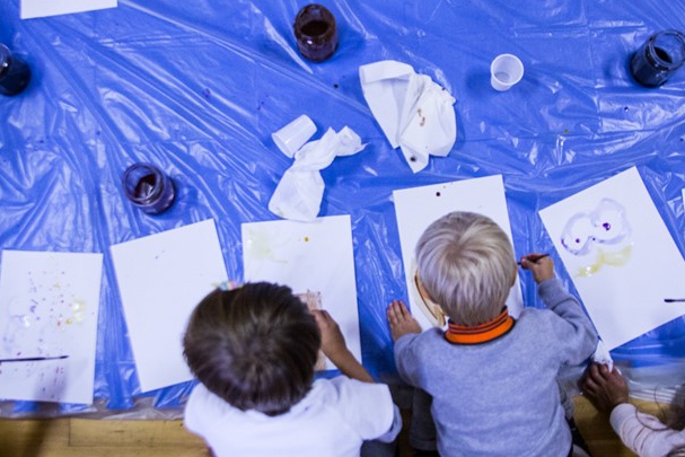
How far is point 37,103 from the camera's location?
1248 millimetres

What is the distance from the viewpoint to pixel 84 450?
3.91 ft

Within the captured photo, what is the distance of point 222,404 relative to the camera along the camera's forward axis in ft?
2.75

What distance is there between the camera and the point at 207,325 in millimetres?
762

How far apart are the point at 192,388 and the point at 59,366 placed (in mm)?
284

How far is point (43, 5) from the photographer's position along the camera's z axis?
1.26 meters

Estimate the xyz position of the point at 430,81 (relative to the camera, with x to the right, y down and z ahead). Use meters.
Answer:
(0.18, -0.31, 1.18)

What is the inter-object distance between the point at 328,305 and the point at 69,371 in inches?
21.9

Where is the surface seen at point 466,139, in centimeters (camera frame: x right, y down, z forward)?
(26, -19, 120)

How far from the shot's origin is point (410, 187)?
118 centimetres

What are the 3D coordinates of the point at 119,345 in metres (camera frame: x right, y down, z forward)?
(-0.46, 0.24, 1.18)

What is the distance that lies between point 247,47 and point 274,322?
0.72 metres

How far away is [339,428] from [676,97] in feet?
3.16

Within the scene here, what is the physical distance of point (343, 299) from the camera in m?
1.17

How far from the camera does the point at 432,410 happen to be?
1.02 meters

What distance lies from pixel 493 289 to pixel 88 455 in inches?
35.5

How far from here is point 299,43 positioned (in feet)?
3.89

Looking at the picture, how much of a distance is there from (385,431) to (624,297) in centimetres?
57
